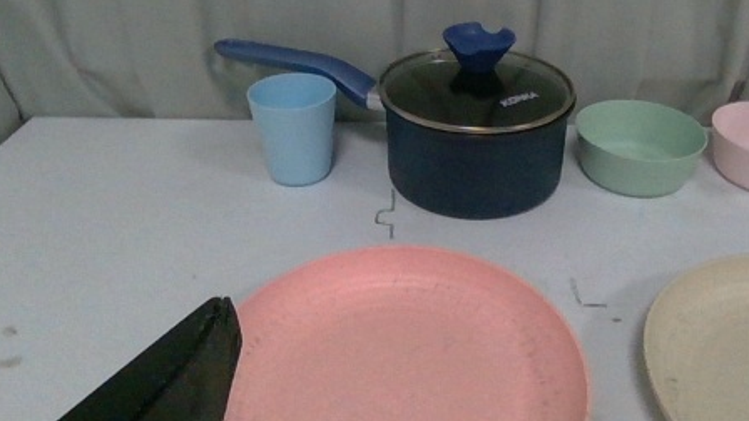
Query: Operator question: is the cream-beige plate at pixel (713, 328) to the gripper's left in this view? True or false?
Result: False.
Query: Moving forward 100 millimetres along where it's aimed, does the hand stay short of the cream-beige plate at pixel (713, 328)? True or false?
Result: True.
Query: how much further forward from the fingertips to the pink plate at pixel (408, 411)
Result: 0.191 metres.
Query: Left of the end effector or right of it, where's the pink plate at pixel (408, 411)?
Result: Left.
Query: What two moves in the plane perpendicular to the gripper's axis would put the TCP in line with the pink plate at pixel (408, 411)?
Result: Left: 0.025 metres, then down: 0.256 metres.
